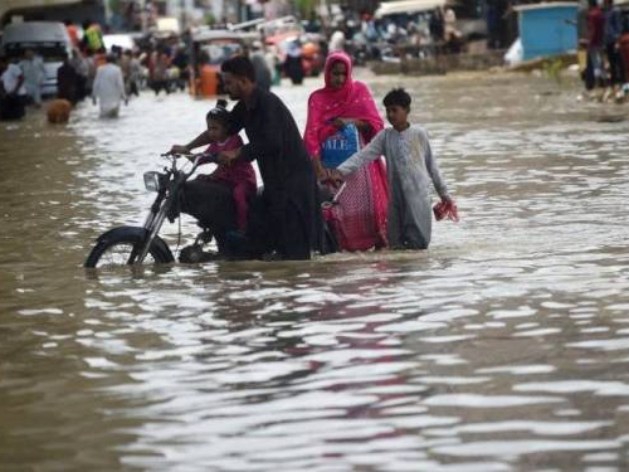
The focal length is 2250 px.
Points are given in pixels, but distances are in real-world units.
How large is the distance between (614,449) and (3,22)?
63279 millimetres

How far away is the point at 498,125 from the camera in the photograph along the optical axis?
2954cm

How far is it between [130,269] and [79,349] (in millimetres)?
2774

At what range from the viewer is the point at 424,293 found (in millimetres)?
10936

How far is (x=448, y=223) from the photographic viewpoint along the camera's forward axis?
1544 centimetres

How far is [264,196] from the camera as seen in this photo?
12.6m

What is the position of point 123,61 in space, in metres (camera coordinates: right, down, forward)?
(-5.06, -4.64, 59.86)

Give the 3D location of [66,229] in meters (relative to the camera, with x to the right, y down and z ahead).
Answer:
(-1.78, -0.05, 16.15)

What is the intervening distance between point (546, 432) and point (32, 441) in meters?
1.70

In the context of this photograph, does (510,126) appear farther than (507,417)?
Yes

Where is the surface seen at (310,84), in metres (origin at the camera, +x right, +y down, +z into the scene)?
(-0.12, -4.11, 61.41)

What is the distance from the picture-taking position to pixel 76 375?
885cm

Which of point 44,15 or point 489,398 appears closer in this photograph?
point 489,398

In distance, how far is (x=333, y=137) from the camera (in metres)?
13.5

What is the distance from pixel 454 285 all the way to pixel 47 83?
4102 cm

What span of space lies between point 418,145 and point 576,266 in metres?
1.57

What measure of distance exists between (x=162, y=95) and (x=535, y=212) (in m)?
45.0

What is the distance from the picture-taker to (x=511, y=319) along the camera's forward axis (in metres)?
9.85

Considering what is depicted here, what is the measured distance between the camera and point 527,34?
59453 mm

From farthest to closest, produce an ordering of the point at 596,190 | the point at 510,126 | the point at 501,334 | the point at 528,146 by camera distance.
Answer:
1. the point at 510,126
2. the point at 528,146
3. the point at 596,190
4. the point at 501,334

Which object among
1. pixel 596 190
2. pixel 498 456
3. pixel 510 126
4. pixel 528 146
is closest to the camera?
pixel 498 456

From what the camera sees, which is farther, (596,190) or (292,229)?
(596,190)

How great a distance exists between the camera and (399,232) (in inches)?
521
